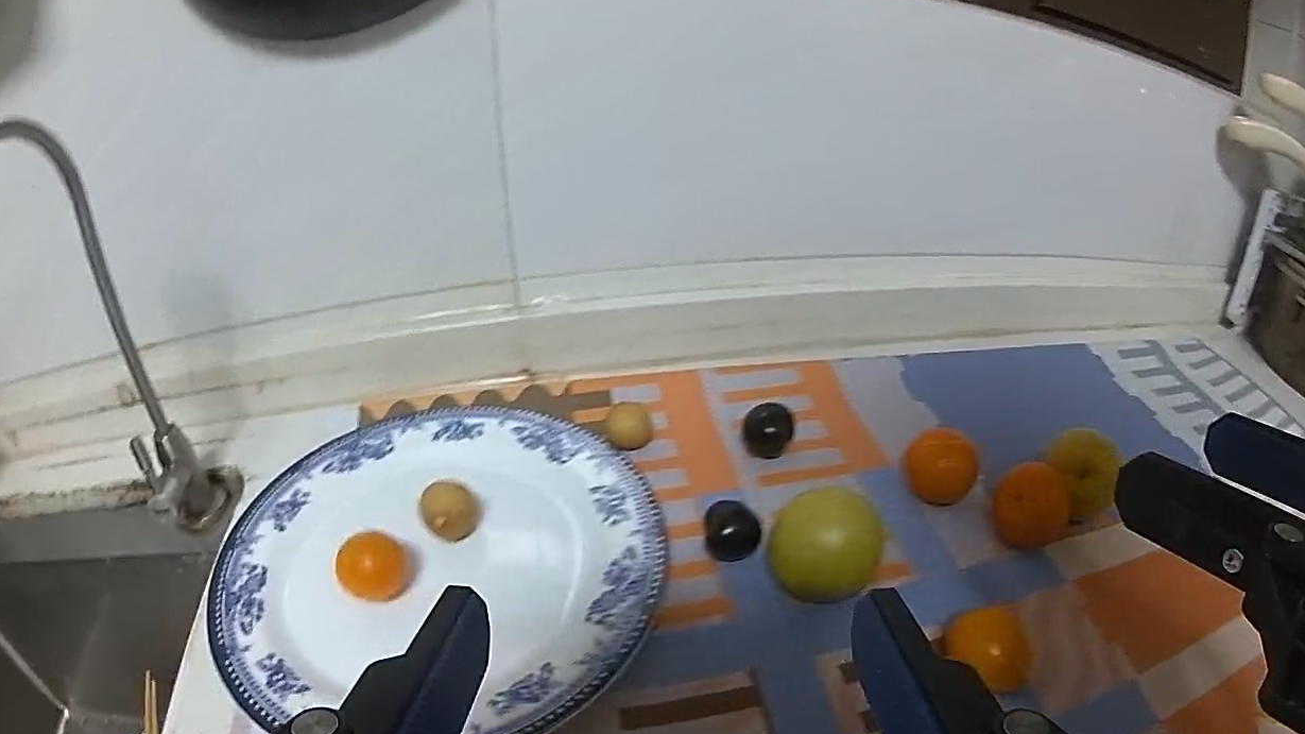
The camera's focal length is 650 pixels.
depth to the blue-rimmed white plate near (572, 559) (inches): 11
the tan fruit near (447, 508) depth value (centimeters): 28
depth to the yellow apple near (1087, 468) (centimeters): 28
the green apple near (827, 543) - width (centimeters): 5
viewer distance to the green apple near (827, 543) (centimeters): 25
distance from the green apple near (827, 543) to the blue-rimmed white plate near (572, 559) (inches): 4
